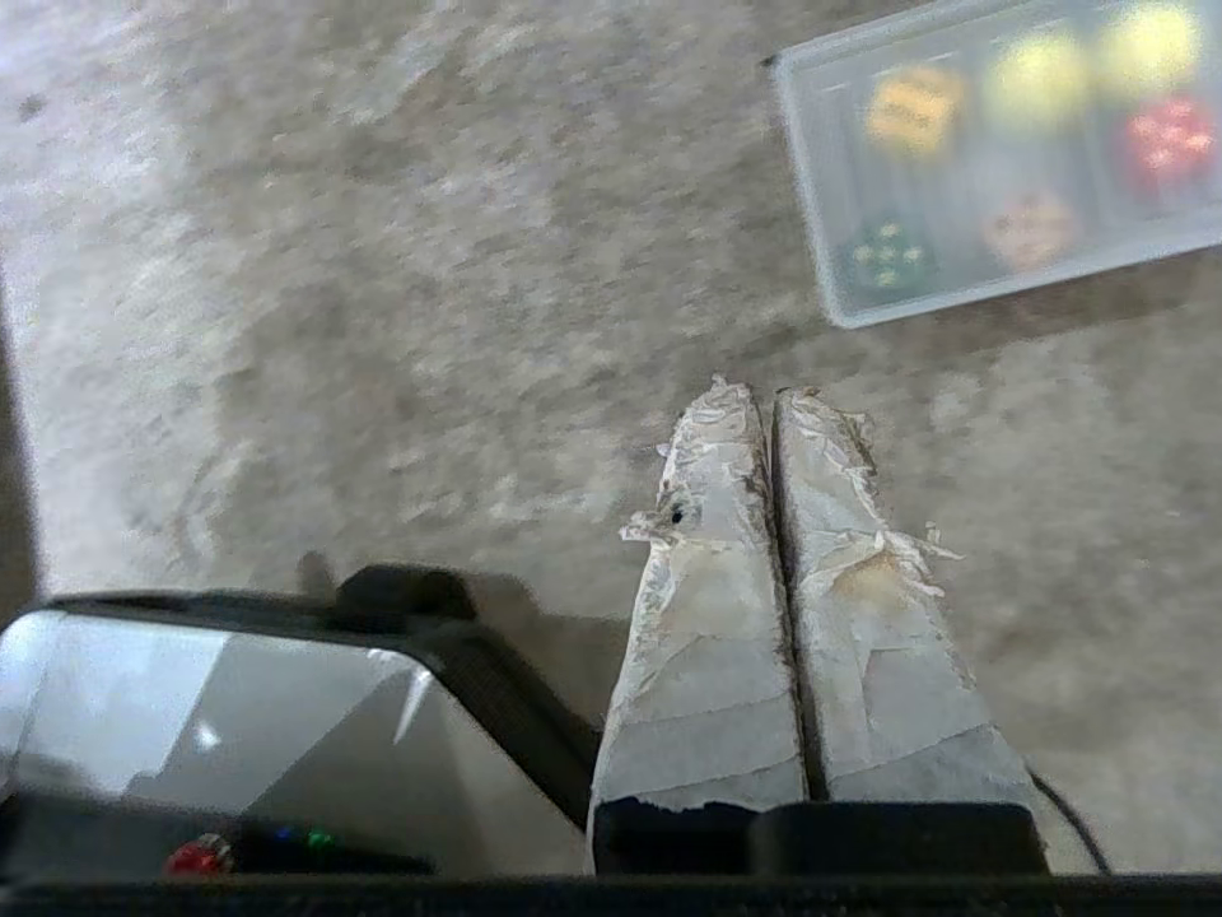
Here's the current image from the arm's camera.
teleop here, will the yellow die @ [914, 110] fit between the pads at 2 cm open?
nope
